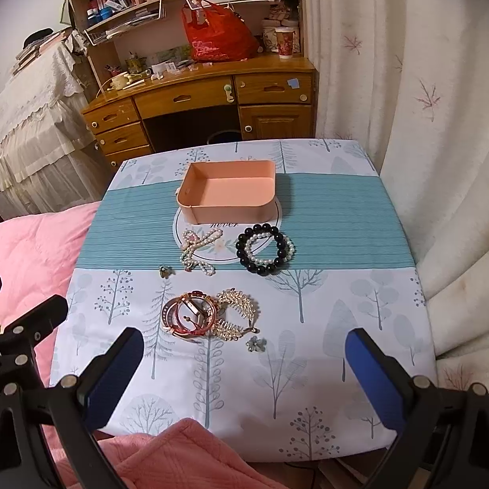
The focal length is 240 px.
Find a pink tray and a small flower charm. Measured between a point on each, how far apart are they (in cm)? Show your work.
Pink tray: pixel (218, 192), depth ~ 47.8 cm
Small flower charm: pixel (255, 345), depth ~ 32.0 cm
Difference in the image plane ~ 26.2 cm
Depth difference = 47.8 - 32.0 = 15.8 cm
Straight-line distance = sqrt(difference in the image plane**2 + depth difference**2) = sqrt(26.2**2 + 15.8**2) = 30.6 cm
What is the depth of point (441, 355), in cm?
26.6
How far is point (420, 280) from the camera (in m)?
0.330
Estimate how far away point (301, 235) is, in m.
0.403
